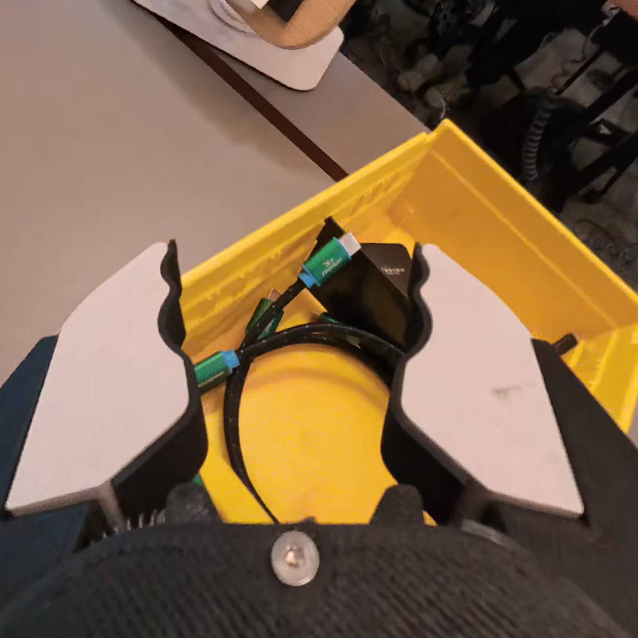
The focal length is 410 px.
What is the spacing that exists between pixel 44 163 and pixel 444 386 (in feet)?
1.07

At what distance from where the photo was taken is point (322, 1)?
0.28 metres

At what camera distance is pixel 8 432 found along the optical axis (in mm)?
68

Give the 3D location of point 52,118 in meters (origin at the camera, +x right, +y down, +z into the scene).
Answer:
(-0.212, -0.160, 0.296)

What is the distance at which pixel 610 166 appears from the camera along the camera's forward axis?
1637 millimetres

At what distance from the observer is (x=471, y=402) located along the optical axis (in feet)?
0.26

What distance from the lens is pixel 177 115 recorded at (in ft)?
1.13

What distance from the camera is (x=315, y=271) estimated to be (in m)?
0.25

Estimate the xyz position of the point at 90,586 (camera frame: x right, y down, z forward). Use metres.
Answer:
(-0.027, 0.030, 0.050)

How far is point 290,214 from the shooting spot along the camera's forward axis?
21.9cm

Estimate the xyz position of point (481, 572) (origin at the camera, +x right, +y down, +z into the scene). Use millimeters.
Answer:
(19, 29, 55)

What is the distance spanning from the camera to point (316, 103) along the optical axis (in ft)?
1.39

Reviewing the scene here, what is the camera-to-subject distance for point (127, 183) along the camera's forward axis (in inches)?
11.85
